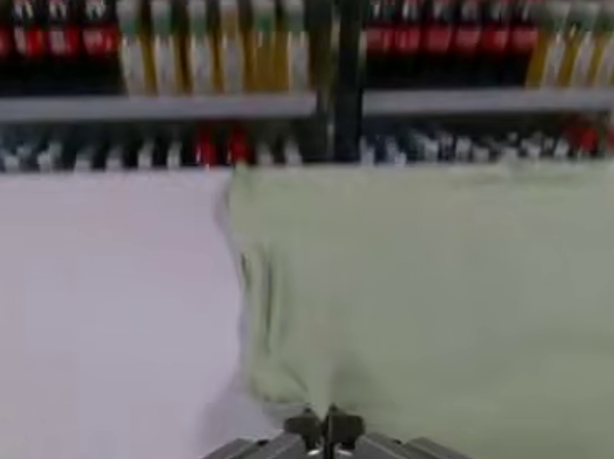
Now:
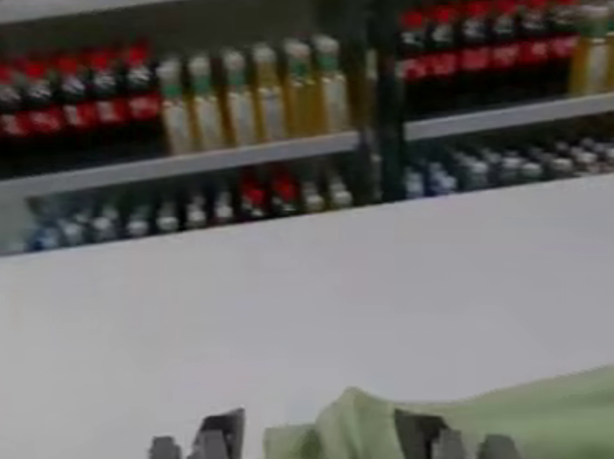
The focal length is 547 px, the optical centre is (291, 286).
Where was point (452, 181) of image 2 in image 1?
[403, 158]
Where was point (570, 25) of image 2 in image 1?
[532, 17]
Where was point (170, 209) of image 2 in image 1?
[118, 152]
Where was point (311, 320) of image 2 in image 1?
[231, 269]
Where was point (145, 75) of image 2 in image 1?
[102, 7]
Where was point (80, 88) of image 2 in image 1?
[30, 11]
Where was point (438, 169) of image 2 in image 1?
[392, 145]
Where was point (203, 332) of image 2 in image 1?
[122, 269]
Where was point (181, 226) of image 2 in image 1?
[130, 169]
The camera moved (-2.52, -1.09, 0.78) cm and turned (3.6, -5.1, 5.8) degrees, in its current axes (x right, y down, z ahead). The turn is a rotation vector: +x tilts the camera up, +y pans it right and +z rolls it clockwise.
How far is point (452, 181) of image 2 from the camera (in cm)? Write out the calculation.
Same point in image 1: (403, 158)
Lens distortion: small
Without the rotation = (403, 158) rotated by (-3.6, 5.1, -5.8) degrees = (441, 178)
Shift in x = 441 - 452 = -11 px
Pixels from centre = 441 - 291 = 150 px
Depth = (focal length × move right - pixels from centre × move ahead) / shift = (547 × (-2.52) - 150 × 0.78) / (-11) = (-1378.44 - 117) / (-11) = -1495.44 / (-11) = 135.9 cm
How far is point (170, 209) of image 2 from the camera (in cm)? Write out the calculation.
Same point in image 1: (118, 152)
Lens distortion: small
Without the rotation = (118, 152) rotated by (-3.6, 5.1, -5.8) degrees = (162, 206)
Shift in x = 162 - 170 = -8 px, too small to triangulate
Depth by eye ≈ 138.8 cm
